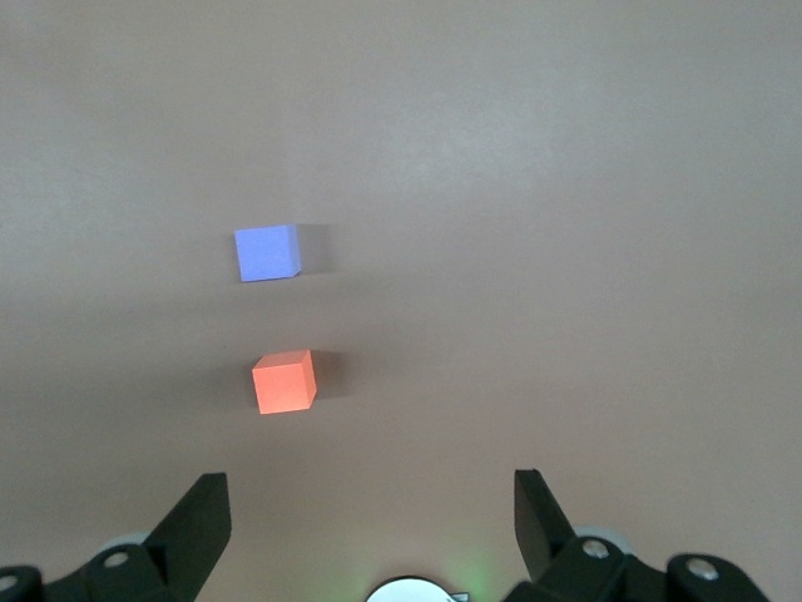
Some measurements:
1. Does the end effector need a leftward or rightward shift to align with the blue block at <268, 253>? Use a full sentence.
To bring the tool in line with the blue block at <268, 253>, nudge it left.
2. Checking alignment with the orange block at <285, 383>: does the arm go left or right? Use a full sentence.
The side of the gripper that the orange block at <285, 383> is on is the left.
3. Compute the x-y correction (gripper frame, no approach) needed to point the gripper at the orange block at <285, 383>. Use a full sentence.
It's 13.0 centimetres left and 8.7 centimetres down in the gripper's frame.
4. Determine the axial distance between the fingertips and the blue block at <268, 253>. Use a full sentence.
The axial distance from the jaws to the blue block at <268, 253> is 40.5 centimetres.
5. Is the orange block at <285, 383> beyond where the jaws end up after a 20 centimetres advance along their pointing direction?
yes
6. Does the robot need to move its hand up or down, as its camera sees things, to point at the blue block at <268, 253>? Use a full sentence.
In my own camera frame, to point at the blue block at <268, 253> I have to go up.
